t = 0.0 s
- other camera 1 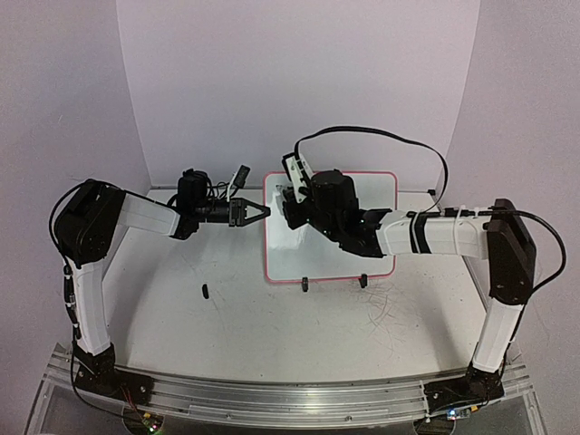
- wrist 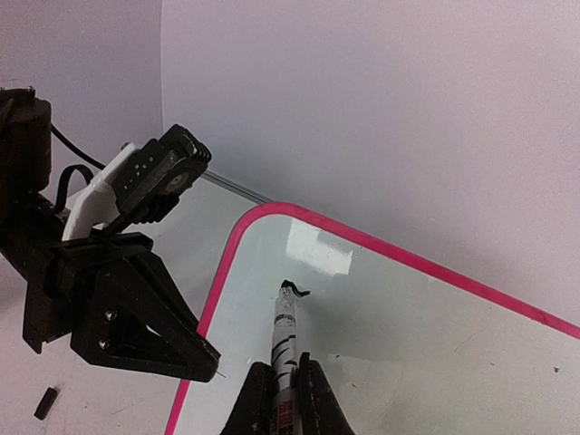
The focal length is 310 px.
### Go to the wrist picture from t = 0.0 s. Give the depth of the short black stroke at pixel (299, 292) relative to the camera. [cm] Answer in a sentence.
Seen from the camera, the short black stroke at pixel (299, 292) lies at a depth of 14.2 centimetres.

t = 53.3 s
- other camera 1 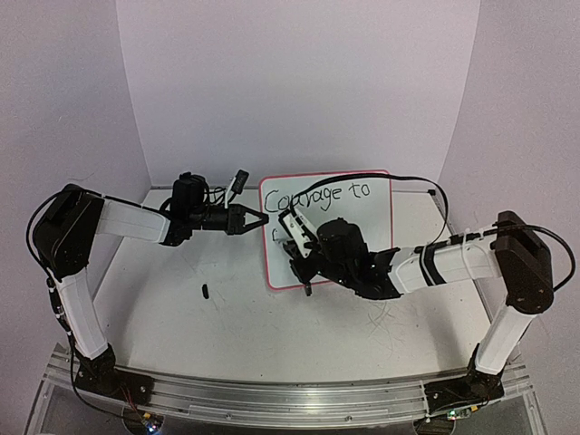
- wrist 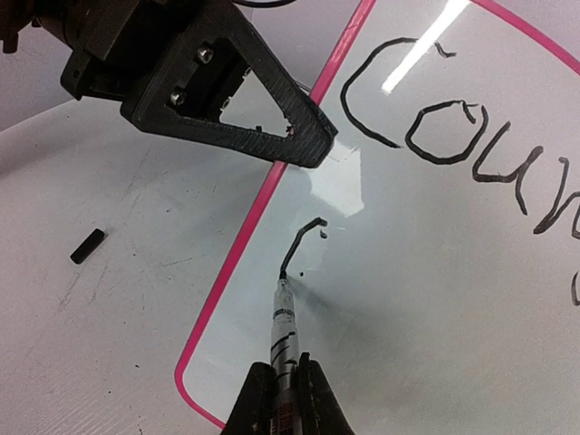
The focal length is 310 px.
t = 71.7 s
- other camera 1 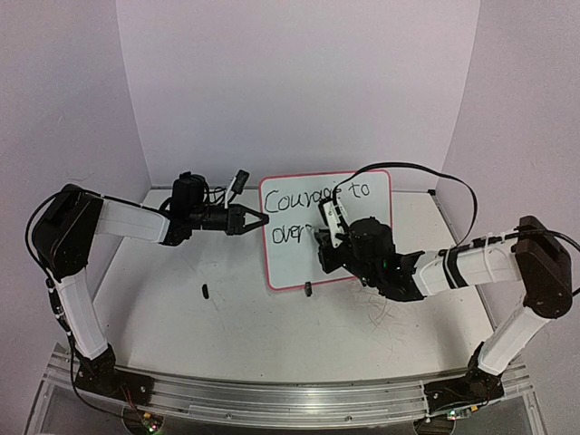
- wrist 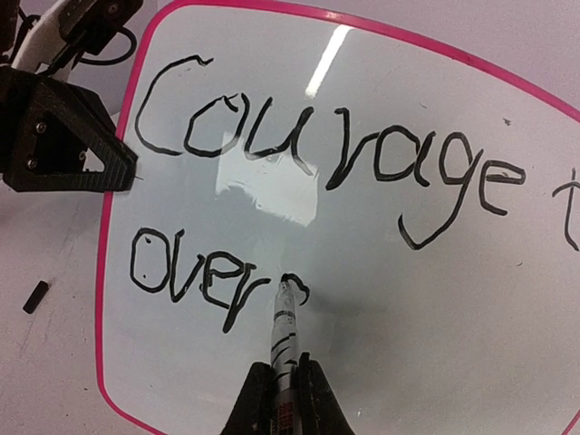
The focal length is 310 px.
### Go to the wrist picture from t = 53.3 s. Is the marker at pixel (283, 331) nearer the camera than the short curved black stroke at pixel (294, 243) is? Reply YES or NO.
YES.

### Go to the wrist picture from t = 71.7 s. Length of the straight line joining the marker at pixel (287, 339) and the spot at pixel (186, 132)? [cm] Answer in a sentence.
The straight-line distance between the marker at pixel (287, 339) and the spot at pixel (186, 132) is 10.3 centimetres.

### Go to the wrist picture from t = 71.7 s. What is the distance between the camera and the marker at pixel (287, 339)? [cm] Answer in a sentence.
The z-distance from the camera to the marker at pixel (287, 339) is 10.5 centimetres.

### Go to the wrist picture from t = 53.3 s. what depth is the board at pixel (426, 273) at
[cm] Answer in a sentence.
The range from the camera to the board at pixel (426, 273) is 12.5 centimetres.

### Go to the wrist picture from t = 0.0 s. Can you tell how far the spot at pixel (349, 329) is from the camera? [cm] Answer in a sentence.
As far as I can tell, the spot at pixel (349, 329) is 13.6 centimetres from the camera.

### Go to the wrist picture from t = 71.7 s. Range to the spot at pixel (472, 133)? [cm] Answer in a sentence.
In camera coordinates, the spot at pixel (472, 133) has a depth of 11.9 centimetres.

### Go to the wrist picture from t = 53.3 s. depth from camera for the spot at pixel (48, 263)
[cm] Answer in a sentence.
Looking through the camera, the spot at pixel (48, 263) is about 25.0 centimetres away.

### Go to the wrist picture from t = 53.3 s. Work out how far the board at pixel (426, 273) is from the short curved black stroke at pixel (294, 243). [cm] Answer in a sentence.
The distance of the board at pixel (426, 273) from the short curved black stroke at pixel (294, 243) is about 6.0 centimetres.

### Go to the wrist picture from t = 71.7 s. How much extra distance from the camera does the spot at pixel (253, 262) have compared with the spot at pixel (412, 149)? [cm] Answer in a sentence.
The offset in depth of the spot at pixel (253, 262) relative to the spot at pixel (412, 149) is 2.0 centimetres.

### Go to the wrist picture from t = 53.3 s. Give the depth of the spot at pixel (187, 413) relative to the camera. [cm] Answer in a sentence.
The distance from the camera to the spot at pixel (187, 413) is 19.9 centimetres.

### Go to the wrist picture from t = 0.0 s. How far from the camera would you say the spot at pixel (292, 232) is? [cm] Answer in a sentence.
The spot at pixel (292, 232) is at a depth of 14.2 centimetres.

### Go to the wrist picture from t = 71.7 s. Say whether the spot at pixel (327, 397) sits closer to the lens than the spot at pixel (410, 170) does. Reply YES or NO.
YES.

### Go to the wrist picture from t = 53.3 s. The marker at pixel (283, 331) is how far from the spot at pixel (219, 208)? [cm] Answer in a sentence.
Taking depth into account, the spot at pixel (219, 208) and the marker at pixel (283, 331) are 25.1 centimetres apart.

